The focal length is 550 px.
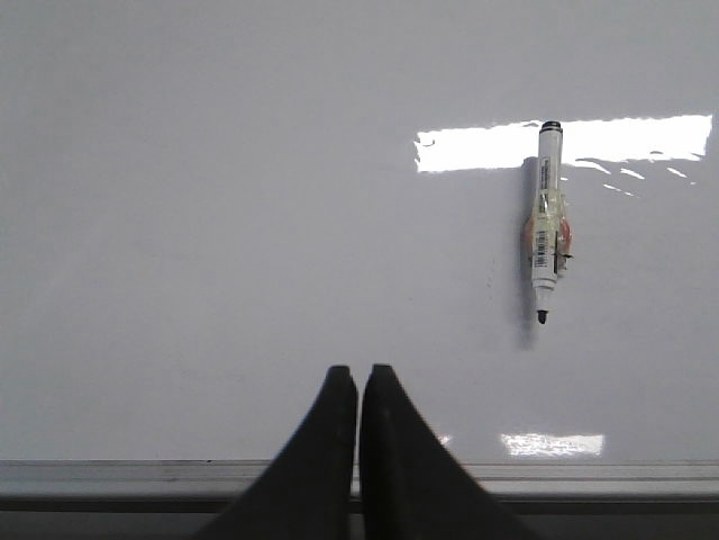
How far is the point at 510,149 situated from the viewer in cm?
39.2

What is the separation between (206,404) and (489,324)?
6.99 inches

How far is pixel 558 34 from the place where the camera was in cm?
42.5

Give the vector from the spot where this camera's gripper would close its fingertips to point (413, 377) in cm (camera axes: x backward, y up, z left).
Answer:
(-21.7, -4.5, -3.3)

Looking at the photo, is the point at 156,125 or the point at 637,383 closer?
the point at 637,383

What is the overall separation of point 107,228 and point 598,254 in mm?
323

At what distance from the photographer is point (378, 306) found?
1.148 feet

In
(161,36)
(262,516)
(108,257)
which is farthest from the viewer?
(161,36)

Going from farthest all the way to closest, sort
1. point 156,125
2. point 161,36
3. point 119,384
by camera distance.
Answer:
point 161,36
point 156,125
point 119,384

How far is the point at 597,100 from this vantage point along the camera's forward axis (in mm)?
405

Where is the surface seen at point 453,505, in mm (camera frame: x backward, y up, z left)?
(-68, -32, -11)

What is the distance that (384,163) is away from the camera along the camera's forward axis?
1.274 feet

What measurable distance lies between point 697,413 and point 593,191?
0.15 metres

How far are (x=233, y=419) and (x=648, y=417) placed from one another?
0.24m

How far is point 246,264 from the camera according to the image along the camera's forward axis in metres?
0.36

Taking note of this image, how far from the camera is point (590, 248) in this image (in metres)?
0.36

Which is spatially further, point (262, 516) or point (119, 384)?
point (119, 384)

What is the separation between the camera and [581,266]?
360mm

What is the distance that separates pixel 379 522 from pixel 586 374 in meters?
0.29

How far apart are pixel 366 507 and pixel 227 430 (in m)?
0.25

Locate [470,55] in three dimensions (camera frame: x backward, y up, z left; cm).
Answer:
(-42.0, 14.4, -8.3)

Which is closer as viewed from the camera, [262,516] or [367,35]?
[262,516]

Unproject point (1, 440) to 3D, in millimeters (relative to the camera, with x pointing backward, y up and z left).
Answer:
(-320, -111, 205)

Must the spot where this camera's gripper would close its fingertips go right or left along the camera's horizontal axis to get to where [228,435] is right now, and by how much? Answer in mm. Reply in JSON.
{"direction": "left", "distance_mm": 75}

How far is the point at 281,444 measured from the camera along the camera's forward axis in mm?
320

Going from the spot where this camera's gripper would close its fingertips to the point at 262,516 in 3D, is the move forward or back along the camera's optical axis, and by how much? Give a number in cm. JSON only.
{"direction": "back", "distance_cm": 5.2}

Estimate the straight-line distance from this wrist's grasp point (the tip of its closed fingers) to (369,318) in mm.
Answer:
231
